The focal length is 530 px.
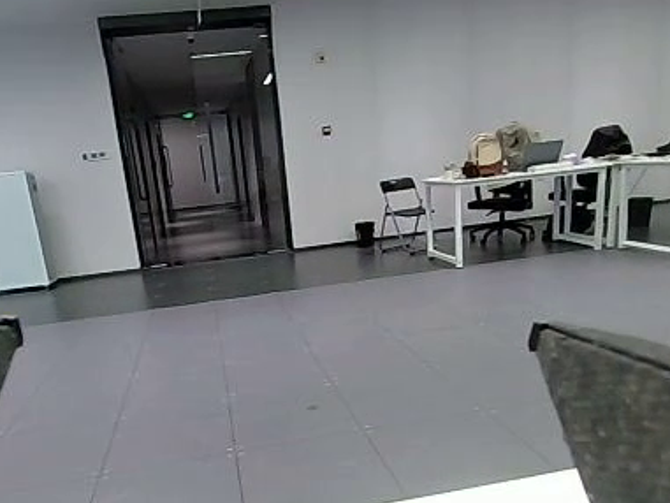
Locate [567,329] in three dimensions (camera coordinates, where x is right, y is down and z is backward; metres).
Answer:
(0.037, 0.013, -0.090)

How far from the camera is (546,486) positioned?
44.5cm

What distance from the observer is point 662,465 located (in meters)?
0.068

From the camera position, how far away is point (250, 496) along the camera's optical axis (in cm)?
166.3

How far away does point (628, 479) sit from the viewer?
7.4 centimetres

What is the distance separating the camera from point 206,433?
2.085 metres

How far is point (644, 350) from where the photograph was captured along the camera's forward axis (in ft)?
0.244

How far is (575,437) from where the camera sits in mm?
86

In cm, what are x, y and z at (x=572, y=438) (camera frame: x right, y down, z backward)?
(3.7, 3.0, -8.7)

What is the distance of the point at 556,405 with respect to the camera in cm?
9.2

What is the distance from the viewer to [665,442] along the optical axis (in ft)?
0.222
